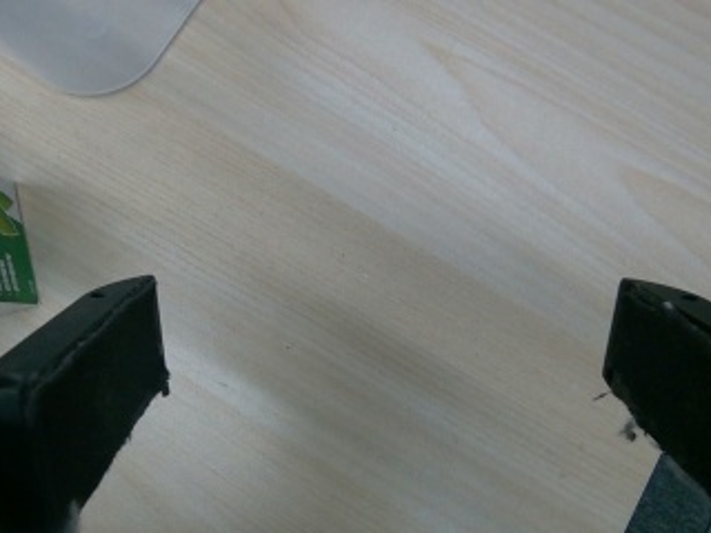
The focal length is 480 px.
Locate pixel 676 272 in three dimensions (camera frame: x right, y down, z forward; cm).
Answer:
(11.7, 0.2, 17.9)

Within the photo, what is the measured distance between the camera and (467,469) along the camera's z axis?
0.548ft

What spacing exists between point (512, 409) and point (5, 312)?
17.5 cm

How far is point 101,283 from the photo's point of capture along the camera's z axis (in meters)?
0.165

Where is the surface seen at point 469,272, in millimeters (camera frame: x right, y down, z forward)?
(41, 2, 175)

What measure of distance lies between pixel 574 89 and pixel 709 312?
13.4 centimetres

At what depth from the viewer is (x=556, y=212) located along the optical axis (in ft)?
0.588

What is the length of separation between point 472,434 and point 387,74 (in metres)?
0.134

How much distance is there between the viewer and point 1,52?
0.566 ft

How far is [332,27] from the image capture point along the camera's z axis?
18.2cm

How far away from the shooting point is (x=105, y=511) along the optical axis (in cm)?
15.8

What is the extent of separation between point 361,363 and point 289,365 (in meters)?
0.025

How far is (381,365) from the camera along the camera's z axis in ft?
0.555

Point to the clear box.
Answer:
[81, 38]

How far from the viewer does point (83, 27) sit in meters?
0.175
